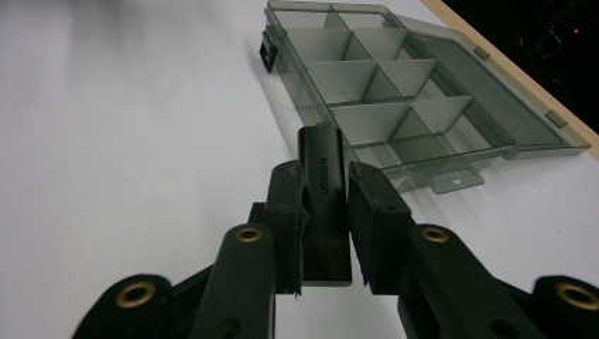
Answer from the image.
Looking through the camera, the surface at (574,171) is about 27.6 cm away.
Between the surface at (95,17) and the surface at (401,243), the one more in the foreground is the surface at (401,243).
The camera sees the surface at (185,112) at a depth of 22.8 cm.
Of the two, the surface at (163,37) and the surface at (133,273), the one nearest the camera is the surface at (133,273).
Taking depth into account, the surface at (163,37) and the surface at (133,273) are 21.6 cm apart.
